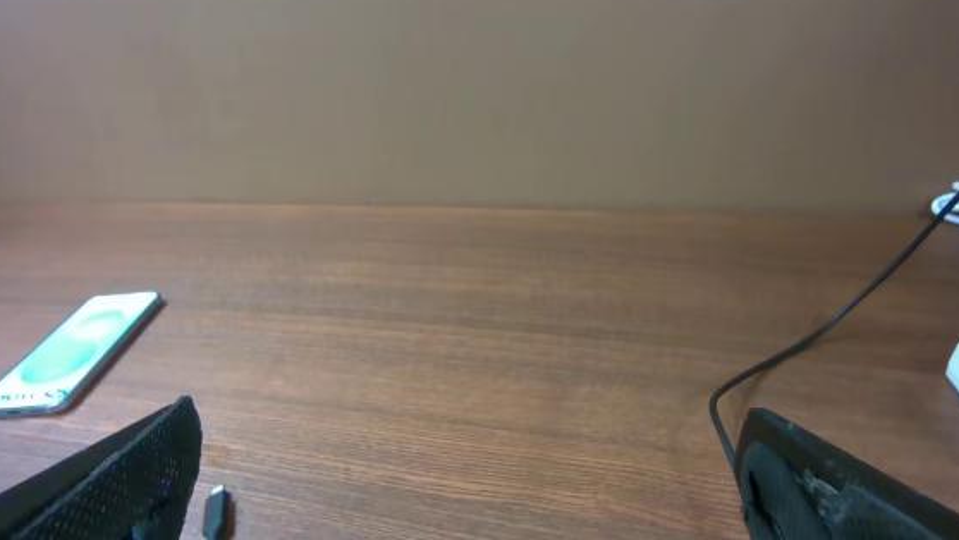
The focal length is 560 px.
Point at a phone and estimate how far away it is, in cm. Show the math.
Location: (66, 353)
Opposite edges: (11, 416), (150, 291)
Apparent size = √((150 − 11)² + (416 − 291)²) = 187 px
Actual size ≈ 14.2 cm
Distance = focal length × actual size / apparent size = 560 × 14.2 / 187 = 42.5 cm
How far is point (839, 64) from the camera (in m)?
0.50
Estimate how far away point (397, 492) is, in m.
0.30
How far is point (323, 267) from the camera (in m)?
0.54
